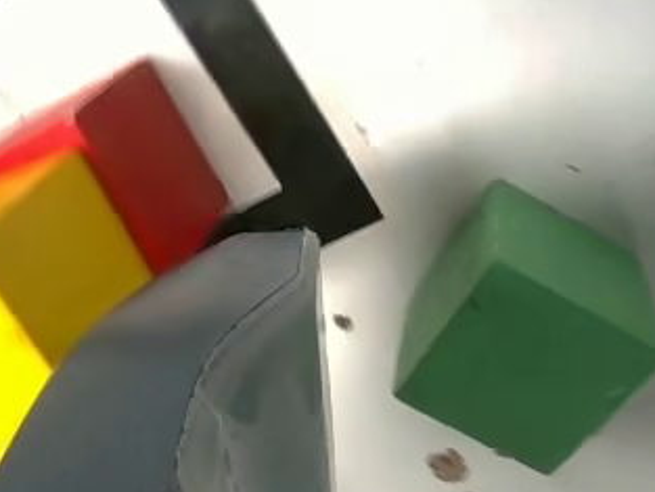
<question>From the camera, how far is point (603, 306)? [centimetres] Round it.</question>
<answer>16</answer>
<question>From where the camera stands, is point (49, 233) or point (264, 139) closer?</question>
<answer>point (49, 233)</answer>
<question>How far is point (137, 40) from where the picture was taken? [centimetres] Round it.</question>
<answer>19</answer>
